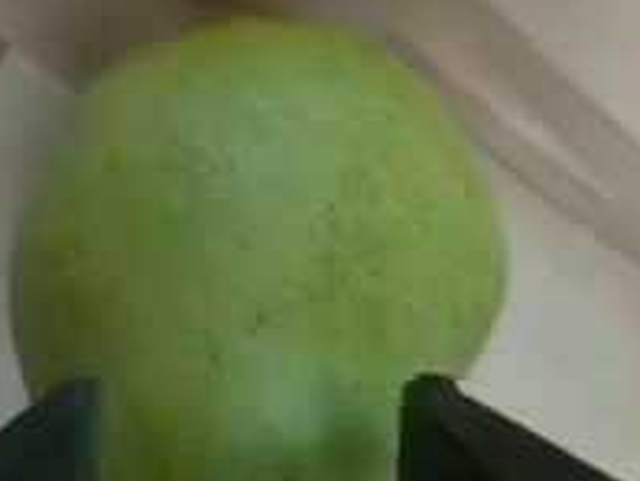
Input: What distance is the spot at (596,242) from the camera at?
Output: 21.9 cm
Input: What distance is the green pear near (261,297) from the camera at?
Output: 13.4 cm
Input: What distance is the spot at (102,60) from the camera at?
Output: 19.7 cm
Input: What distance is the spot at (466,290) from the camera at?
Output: 15.2 cm
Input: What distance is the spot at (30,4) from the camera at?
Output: 19.4 cm
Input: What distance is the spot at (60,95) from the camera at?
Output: 19.6 cm
